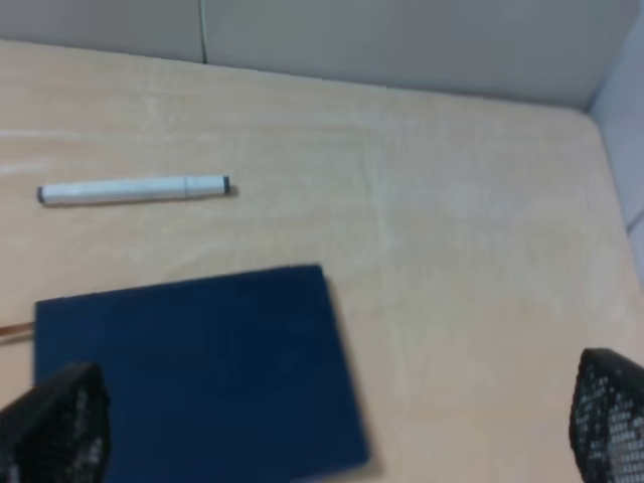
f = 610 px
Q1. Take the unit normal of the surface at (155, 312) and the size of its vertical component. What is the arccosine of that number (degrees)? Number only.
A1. 2

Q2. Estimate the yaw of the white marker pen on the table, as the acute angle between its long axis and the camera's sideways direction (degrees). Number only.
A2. 11

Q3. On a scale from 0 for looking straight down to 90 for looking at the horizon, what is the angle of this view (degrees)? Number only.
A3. 33

